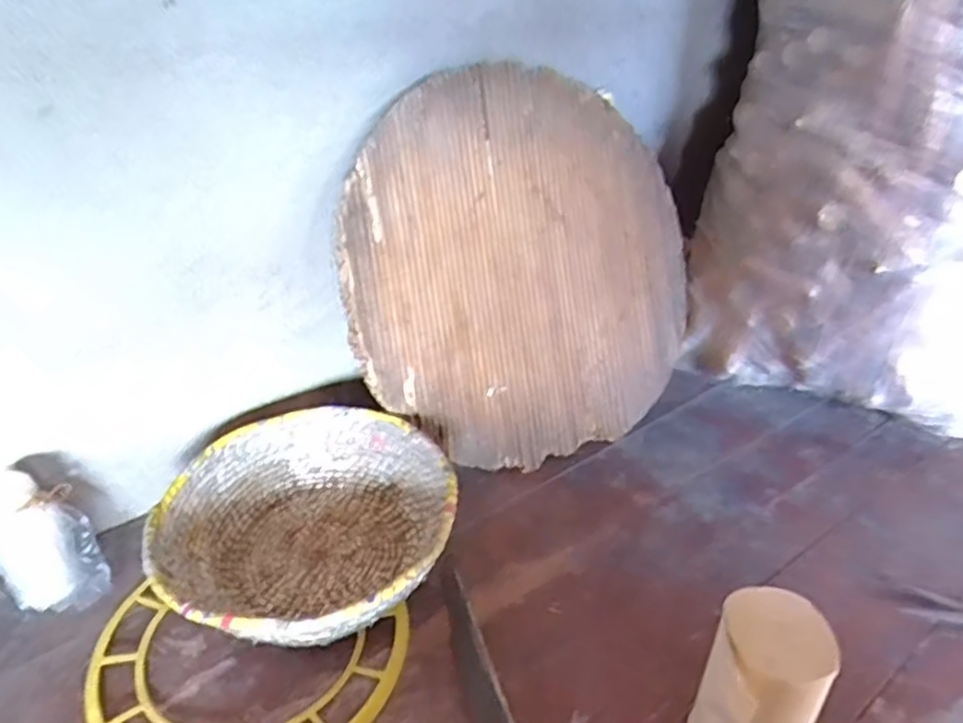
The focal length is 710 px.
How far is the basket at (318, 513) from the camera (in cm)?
63.6
